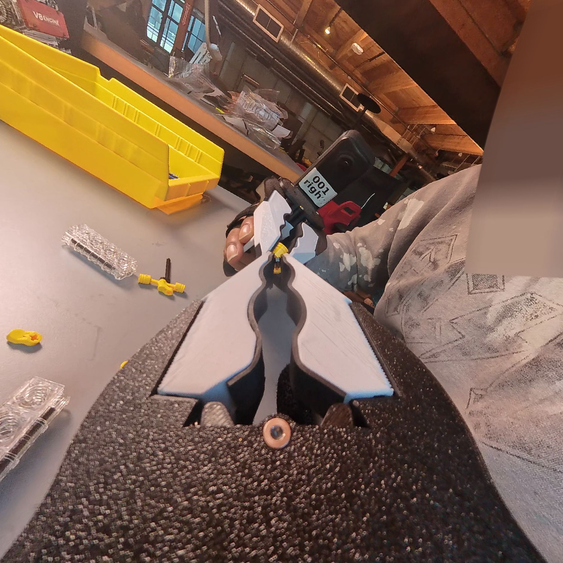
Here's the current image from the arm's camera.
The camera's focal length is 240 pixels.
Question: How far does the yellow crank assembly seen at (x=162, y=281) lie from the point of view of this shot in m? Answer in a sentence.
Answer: The camera is separated from the yellow crank assembly seen at (x=162, y=281) by 0.256 m.

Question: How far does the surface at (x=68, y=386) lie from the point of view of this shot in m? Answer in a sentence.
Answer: The camera is separated from the surface at (x=68, y=386) by 0.152 m.

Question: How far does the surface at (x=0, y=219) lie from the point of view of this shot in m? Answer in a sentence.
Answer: The camera is separated from the surface at (x=0, y=219) by 0.216 m.

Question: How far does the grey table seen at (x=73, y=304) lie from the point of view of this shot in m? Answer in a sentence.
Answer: The camera is separated from the grey table seen at (x=73, y=304) by 0.192 m.

